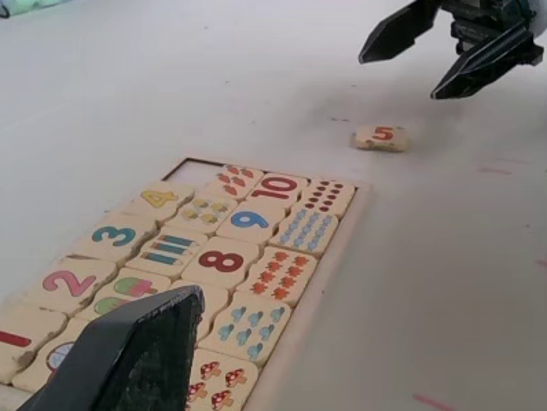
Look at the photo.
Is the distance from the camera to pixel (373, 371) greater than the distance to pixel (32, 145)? No
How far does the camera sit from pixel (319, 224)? About 11.2 inches
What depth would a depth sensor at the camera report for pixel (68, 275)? About 9.9 inches
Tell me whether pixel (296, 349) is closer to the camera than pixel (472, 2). Yes
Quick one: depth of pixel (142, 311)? About 3.2 inches
